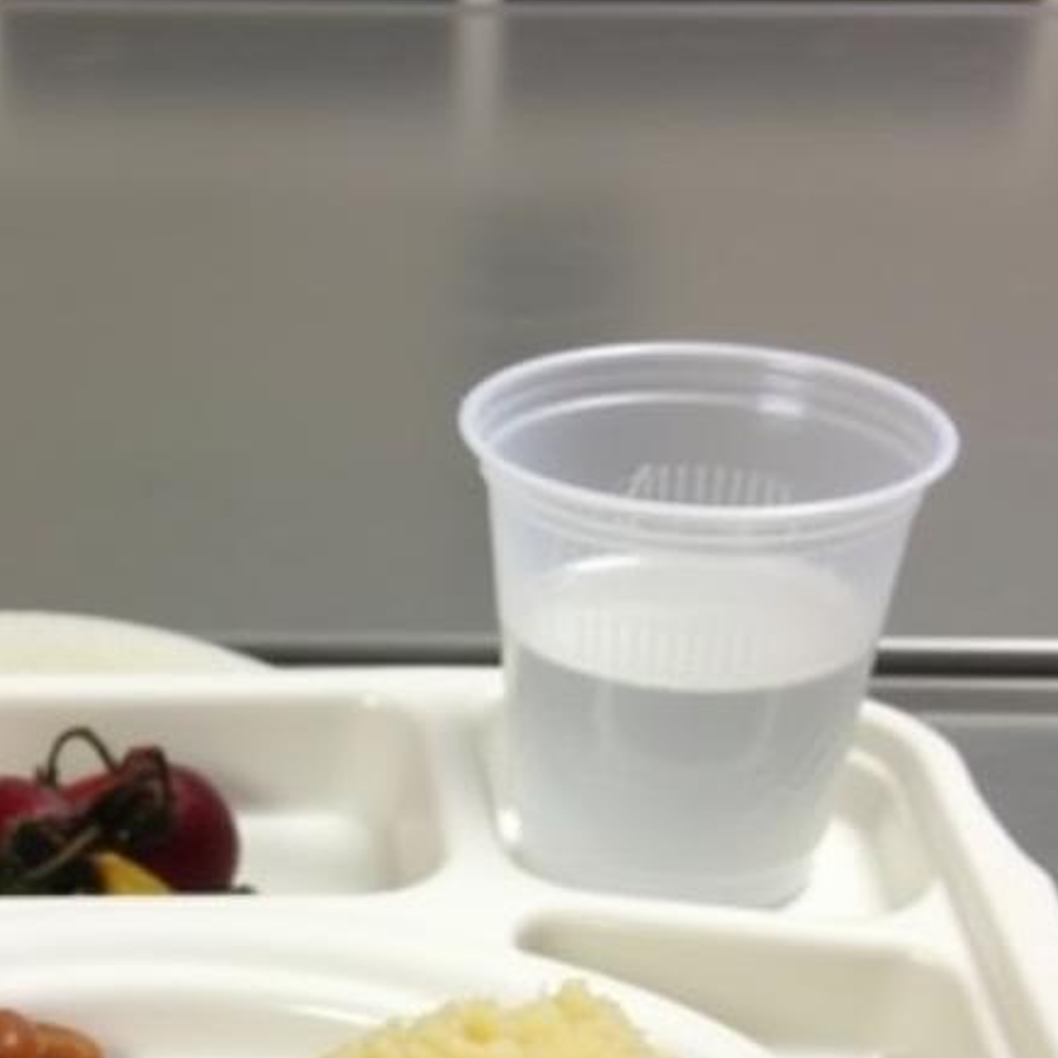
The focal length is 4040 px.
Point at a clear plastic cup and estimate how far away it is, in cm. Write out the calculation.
Location: (691, 601)
Edges: (653, 891), (721, 344)
Span in pixels = sqrt((721 - 653)^2 + (891 - 344)^2) = 551 px
True span ≈ 10.3 cm
Distance = focal length * true span / span in pixels = 4040 * 10.3 / 551 = 75.5 cm
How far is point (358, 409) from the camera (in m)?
1.001
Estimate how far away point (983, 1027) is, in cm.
70.4
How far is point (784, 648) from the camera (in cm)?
74.2
